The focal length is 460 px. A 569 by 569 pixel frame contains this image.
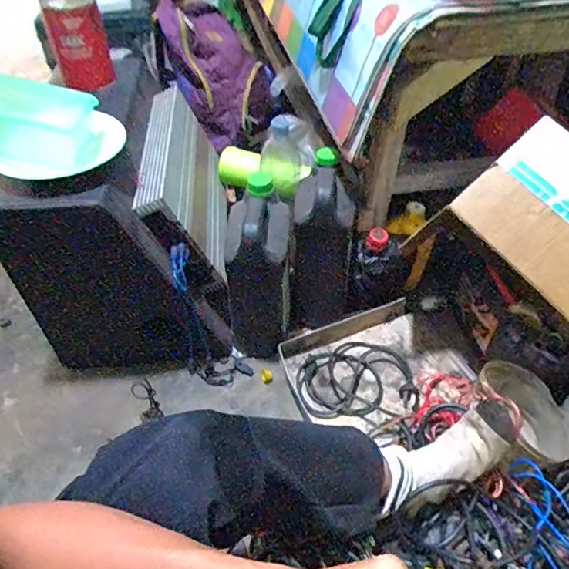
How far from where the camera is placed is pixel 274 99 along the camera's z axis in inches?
49.93

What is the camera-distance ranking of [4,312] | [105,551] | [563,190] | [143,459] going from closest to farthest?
[105,551]
[143,459]
[563,190]
[4,312]

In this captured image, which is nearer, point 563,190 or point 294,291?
point 563,190

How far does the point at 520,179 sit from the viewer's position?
2.217ft

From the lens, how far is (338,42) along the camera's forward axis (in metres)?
0.780

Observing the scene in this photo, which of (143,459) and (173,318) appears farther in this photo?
(173,318)

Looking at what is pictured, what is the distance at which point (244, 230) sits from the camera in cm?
77.7

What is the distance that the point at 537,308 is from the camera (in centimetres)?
79.5

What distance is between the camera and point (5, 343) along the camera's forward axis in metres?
1.020

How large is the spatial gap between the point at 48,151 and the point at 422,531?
81.8 cm

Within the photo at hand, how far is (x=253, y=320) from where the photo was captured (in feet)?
3.061

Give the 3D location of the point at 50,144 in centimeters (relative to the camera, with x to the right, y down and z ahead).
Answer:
(-34.9, -20.9, 69.2)

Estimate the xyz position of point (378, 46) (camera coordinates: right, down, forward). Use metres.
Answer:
(0.140, -0.355, 0.691)

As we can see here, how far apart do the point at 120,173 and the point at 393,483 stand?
24.41 inches

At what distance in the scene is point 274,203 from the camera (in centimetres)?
86.5

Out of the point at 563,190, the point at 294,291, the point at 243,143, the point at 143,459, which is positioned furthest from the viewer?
the point at 243,143

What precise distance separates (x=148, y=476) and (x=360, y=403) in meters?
0.513

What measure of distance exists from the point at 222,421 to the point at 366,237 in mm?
519

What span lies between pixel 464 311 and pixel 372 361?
22.8 cm

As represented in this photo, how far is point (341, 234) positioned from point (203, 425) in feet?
1.670

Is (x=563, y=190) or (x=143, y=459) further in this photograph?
(x=563, y=190)

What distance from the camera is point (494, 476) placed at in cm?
70.3

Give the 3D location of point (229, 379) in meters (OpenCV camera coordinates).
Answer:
(-0.111, 0.191, 0.932)
